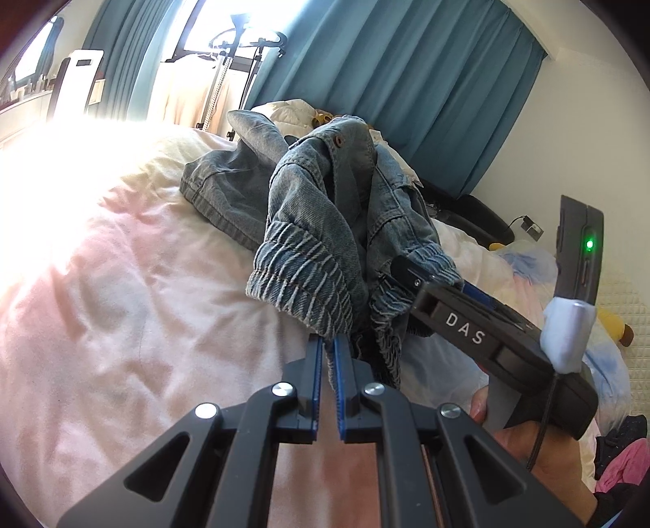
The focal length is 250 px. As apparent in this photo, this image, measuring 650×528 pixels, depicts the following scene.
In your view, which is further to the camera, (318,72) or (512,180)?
(512,180)

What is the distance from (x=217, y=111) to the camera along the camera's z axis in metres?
1.024

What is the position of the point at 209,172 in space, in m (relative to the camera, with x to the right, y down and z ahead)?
(-0.146, -0.134, 0.274)

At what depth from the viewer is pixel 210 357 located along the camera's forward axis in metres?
0.165

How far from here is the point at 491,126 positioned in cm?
131.0

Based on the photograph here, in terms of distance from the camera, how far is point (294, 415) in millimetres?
70

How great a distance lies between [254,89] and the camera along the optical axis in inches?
40.74

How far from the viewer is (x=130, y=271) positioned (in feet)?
0.574

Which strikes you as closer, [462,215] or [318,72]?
[318,72]

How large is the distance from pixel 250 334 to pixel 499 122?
2.167 meters

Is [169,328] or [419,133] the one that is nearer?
[169,328]

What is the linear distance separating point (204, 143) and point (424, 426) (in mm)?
513

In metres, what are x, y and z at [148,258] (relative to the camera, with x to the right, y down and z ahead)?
(-0.173, -0.019, 0.200)

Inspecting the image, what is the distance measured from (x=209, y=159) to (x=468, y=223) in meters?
1.156

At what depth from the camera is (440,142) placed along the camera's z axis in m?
1.424

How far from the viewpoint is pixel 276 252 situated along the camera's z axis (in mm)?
131

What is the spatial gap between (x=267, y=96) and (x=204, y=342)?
142.2 centimetres

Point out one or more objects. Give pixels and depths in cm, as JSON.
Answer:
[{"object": "blue denim garment", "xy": [309, 211], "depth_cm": 13.5}]
